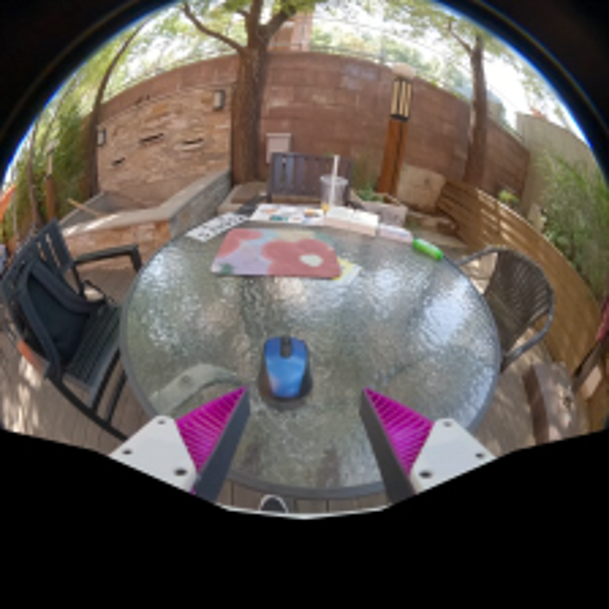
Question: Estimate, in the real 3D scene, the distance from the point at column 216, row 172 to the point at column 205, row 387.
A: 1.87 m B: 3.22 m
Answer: B: 3.22 m

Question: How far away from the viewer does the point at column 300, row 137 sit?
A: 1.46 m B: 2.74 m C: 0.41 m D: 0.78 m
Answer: B: 2.74 m

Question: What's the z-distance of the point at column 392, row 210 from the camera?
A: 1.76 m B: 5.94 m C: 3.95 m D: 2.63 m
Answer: A: 1.76 m

